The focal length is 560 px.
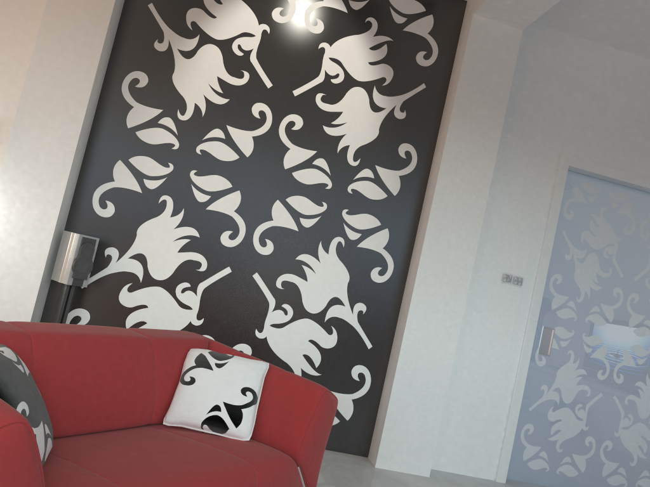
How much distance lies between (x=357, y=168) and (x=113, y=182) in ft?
5.58

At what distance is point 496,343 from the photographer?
4255 millimetres

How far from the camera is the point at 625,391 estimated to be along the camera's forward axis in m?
4.52

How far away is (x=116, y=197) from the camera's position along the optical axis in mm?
3835

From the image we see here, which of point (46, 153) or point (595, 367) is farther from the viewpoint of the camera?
point (595, 367)

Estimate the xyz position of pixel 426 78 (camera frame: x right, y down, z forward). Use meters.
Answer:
(0.77, -1.24, 4.23)

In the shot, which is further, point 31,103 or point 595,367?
point 595,367

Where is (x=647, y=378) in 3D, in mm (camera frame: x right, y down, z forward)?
(2612, 1091, 4555)

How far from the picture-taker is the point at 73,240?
355cm

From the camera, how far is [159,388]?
2554 mm

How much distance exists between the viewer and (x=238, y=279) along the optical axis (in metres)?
3.95

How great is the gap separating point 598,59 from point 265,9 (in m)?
2.65

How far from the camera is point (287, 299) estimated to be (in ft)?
13.1

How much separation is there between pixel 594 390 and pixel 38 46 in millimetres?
4736

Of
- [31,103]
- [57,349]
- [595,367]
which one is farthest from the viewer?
[595,367]

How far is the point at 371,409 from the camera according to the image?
4079 millimetres

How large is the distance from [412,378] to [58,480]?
8.72 feet

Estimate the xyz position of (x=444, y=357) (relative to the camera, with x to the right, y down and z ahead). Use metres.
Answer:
(0.84, 0.81, 3.97)

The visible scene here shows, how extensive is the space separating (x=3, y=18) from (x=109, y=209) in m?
1.45

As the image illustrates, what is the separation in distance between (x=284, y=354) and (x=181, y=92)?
6.49 ft

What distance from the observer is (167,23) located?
3931mm

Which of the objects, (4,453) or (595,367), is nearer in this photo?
(4,453)

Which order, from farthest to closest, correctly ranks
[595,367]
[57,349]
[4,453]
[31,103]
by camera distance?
[595,367]
[31,103]
[57,349]
[4,453]
